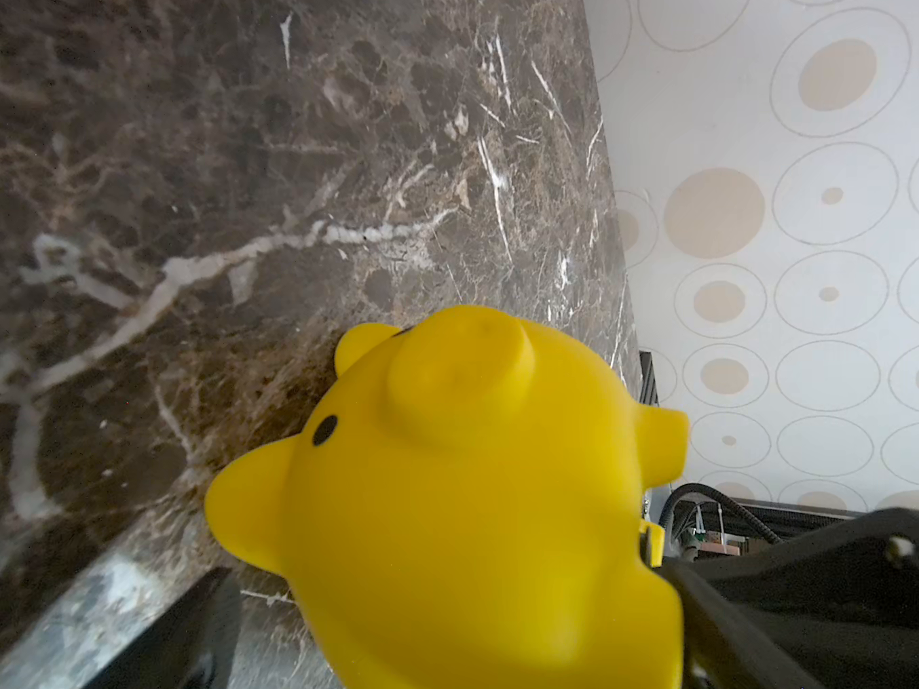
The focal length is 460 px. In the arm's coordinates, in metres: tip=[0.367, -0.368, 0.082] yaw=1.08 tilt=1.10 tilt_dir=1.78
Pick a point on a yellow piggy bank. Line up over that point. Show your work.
Yellow piggy bank: at (443, 515)
Spot straight below the gripper: (449, 591)
Offset right in the image ≈ -0.013 m
Offset up in the image ≈ 0.018 m
Image right, in the arm's axes = (cos(yaw), sin(yaw)) = (cos(1.08), sin(1.08)) = (0.471, 0.882)
Image up, in the arm's axes = (-sin(yaw), cos(yaw)) = (-0.882, 0.471)
Move = offset right × image right + offset up × image up = -0.013 × (0.471, 0.882) + 0.018 × (-0.882, 0.471) = (-0.022, -0.003) m
New position = tip + move = (0.367, -0.368) + (-0.022, -0.003) = (0.345, -0.371) m
Length of the move = √((-0.022)² + (-0.003)²) = 0.022 m
Already lined up (within 0.02 m)? 0.022 ≥ 0.02, so no
